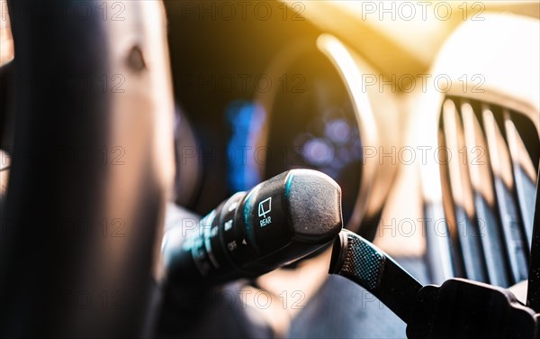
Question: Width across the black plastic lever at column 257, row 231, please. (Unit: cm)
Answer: 3.4

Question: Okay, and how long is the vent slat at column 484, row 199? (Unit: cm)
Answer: 10.4

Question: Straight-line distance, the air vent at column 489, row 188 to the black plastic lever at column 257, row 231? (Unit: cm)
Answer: 18.0

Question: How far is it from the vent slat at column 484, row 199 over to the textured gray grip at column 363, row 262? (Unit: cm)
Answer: 14.3

